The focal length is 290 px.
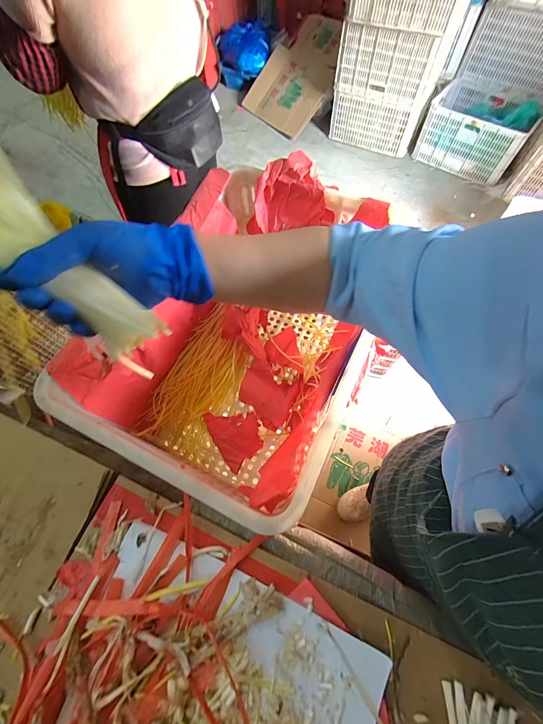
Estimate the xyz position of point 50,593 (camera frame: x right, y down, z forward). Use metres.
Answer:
(-0.276, 0.290, 0.363)

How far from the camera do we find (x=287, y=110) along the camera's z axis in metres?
2.165

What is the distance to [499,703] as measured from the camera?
11.79 inches

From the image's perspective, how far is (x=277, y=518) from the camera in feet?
1.109

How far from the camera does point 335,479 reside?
3.886ft

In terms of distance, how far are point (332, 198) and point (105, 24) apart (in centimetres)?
53.3

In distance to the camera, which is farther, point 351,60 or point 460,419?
point 351,60

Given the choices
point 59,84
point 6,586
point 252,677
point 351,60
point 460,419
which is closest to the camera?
point 460,419

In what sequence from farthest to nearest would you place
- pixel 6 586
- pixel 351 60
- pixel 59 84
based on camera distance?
pixel 351 60, pixel 59 84, pixel 6 586

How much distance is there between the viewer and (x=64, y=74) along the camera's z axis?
0.638m

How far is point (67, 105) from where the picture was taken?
853 mm

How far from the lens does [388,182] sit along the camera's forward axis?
2.031 meters

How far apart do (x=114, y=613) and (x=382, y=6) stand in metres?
2.397

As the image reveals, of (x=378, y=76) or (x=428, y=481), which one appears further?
(x=378, y=76)

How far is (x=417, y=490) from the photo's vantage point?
37.3cm

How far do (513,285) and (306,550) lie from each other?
374 mm

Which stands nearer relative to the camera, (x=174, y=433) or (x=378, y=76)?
(x=174, y=433)

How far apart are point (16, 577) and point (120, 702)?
0.207 meters

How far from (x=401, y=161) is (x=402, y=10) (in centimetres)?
80.9

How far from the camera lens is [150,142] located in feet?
2.349

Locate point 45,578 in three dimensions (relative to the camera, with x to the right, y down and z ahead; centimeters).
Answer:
(-29.0, 27.8, 37.2)

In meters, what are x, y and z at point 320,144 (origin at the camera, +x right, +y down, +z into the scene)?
(0.366, -1.618, 2.151)

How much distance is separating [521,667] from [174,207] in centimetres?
106.4
